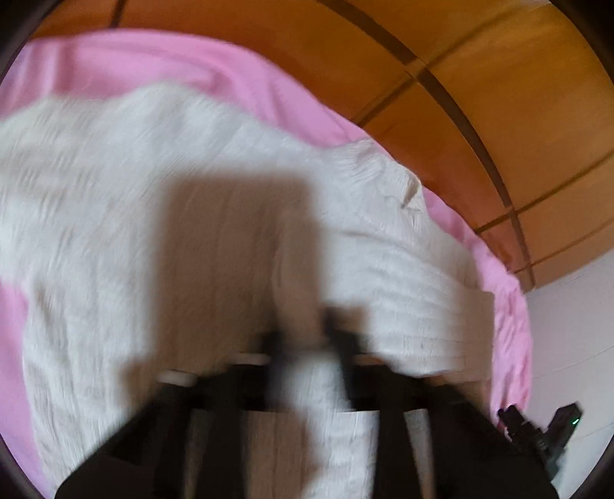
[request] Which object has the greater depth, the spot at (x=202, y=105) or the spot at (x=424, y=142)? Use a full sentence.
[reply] Comparing how far the spot at (x=202, y=105) and the spot at (x=424, y=142) are from the camera, the farther is the spot at (x=424, y=142).
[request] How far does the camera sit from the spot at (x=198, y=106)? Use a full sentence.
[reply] From the viewpoint of this photo, the spot at (x=198, y=106) is 4.9 in away.
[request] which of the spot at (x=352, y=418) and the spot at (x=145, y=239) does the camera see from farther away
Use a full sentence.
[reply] Looking at the spot at (x=352, y=418) and the spot at (x=145, y=239), the one further back is the spot at (x=352, y=418).
